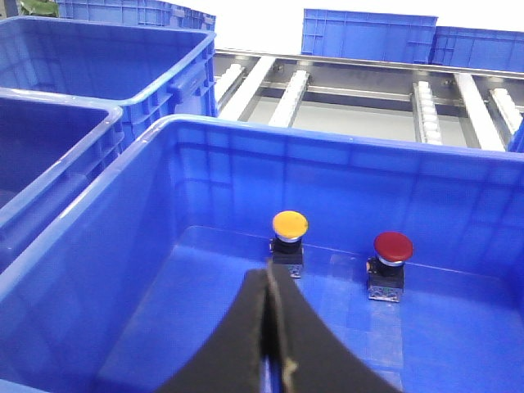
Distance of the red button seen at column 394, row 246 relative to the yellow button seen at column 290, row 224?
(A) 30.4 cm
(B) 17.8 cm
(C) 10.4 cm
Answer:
C
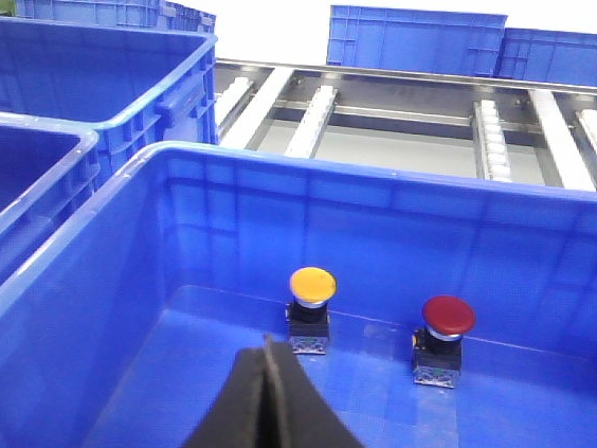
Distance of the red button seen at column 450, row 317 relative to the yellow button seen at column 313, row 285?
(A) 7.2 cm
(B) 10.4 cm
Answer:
B
